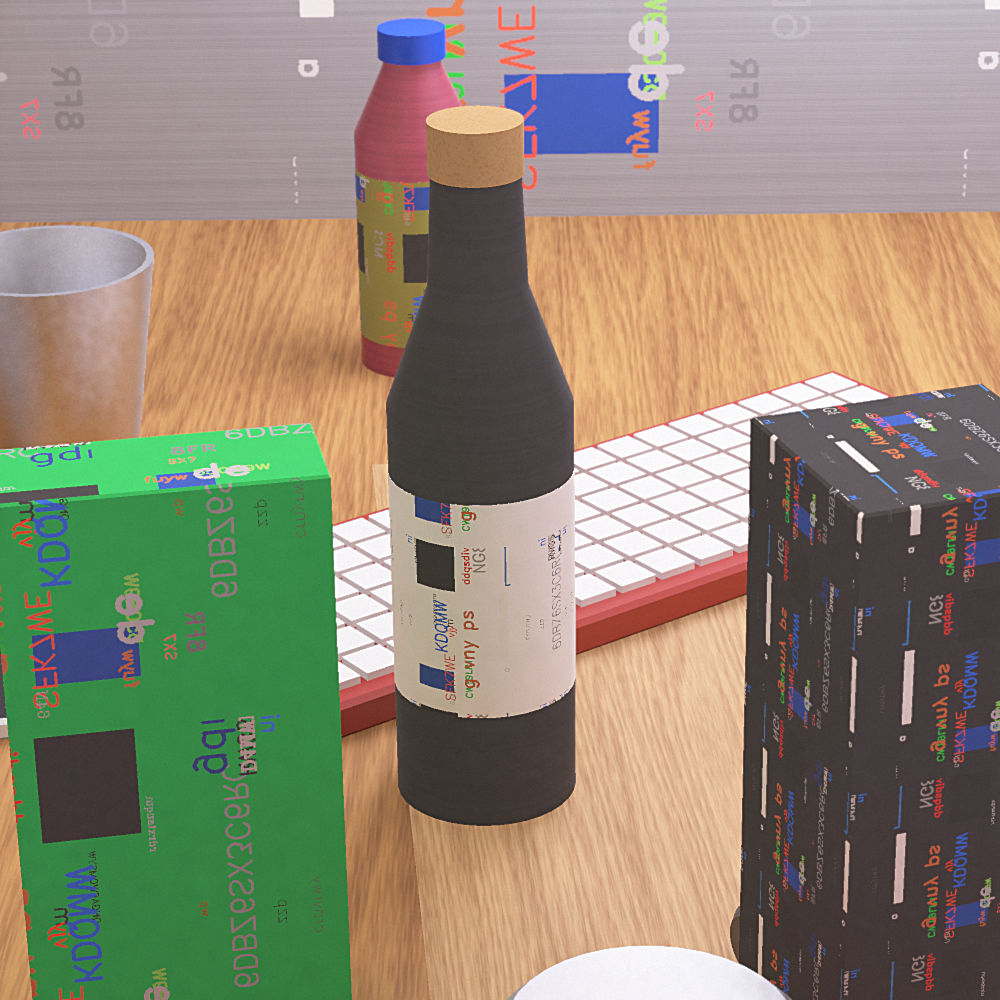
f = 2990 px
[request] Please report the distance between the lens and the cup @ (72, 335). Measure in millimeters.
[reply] Approx. 1182 mm.
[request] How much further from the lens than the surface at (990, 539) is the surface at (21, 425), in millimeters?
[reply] Approx. 477 mm.
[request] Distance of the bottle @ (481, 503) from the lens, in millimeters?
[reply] Approx. 935 mm.
